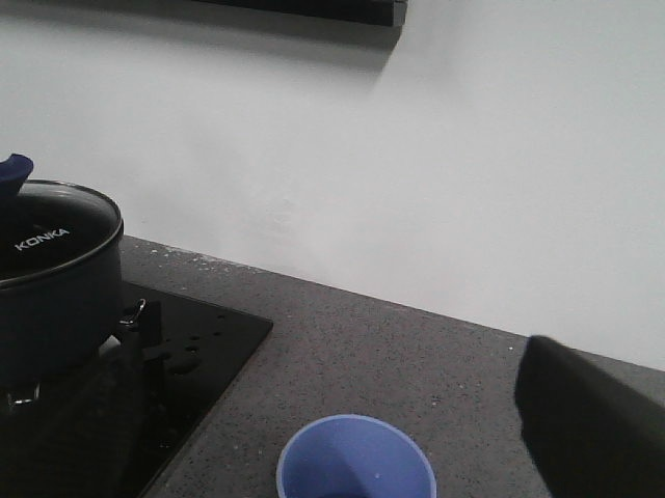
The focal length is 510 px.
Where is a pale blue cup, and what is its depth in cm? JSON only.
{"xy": [343, 455], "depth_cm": 30.3}
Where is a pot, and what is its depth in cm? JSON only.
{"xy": [60, 228], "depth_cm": 36.4}
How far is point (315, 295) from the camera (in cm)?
59.8
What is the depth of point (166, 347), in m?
0.488
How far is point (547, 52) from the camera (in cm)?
46.4
